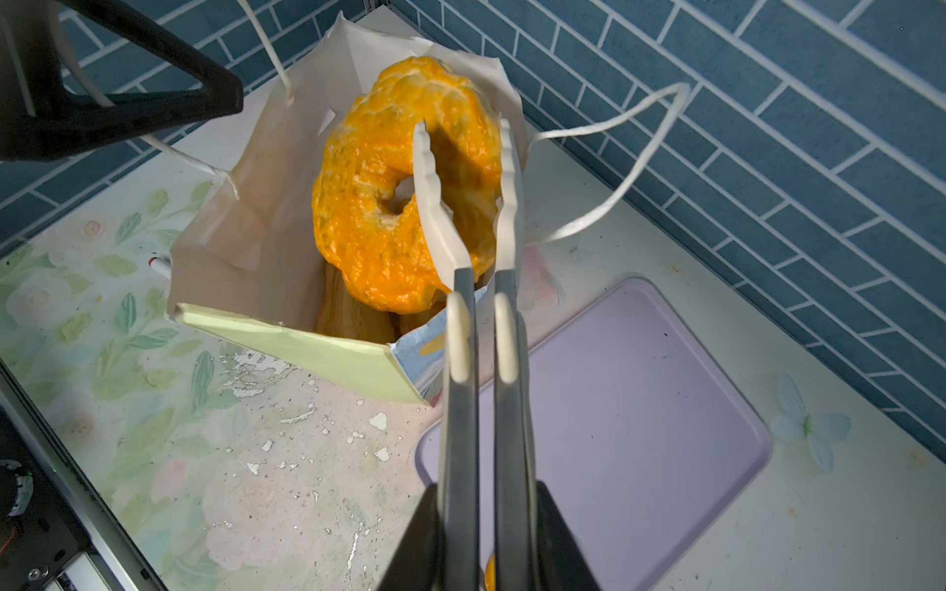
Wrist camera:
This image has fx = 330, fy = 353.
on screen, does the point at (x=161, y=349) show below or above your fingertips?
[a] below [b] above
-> b
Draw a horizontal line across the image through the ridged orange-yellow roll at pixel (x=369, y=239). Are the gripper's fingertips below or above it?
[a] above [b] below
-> b
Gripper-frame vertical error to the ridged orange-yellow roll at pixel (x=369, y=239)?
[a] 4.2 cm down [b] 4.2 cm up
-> b
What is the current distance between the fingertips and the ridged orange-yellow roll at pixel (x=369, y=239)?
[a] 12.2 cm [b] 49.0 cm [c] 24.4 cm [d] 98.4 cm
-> a
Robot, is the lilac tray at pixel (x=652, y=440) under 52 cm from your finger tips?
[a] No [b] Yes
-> b
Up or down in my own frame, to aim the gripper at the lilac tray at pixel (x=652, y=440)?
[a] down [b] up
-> a
